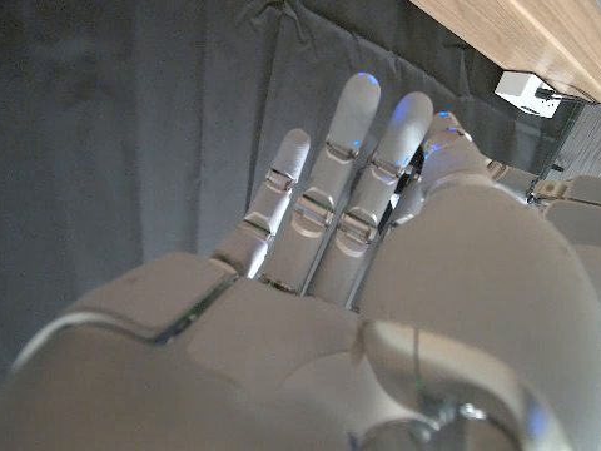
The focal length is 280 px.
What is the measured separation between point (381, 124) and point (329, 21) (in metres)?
0.188

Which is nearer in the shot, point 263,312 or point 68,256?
point 263,312

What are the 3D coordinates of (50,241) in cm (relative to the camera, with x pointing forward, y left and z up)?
(49.4, 38.0, -2.4)

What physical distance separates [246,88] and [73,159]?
0.264 metres

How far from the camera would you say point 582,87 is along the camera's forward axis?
0.464 m

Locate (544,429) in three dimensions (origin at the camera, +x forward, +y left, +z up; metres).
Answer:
(0.037, -0.037, -0.029)

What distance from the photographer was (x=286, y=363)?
56 mm

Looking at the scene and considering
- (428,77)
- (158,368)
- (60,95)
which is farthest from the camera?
(428,77)

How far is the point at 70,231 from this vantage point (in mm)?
494

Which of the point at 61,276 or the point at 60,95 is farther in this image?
the point at 61,276

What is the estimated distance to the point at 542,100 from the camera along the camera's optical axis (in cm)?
53.5

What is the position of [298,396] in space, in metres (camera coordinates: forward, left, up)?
(0.051, 0.000, -0.029)

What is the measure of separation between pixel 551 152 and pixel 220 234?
2.951ft

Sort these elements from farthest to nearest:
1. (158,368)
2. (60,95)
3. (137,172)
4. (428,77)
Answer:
(428,77) > (137,172) > (60,95) > (158,368)

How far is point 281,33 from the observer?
45.7 cm

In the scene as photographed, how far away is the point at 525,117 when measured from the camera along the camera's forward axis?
633 mm

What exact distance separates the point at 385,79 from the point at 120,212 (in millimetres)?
509

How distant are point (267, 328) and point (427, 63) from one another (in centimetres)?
62.1

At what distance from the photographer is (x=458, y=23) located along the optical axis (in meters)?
0.448

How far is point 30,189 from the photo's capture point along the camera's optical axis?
458mm

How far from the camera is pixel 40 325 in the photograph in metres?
0.548

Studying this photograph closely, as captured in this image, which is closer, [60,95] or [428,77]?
[60,95]

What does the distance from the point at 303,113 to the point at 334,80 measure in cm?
7.8
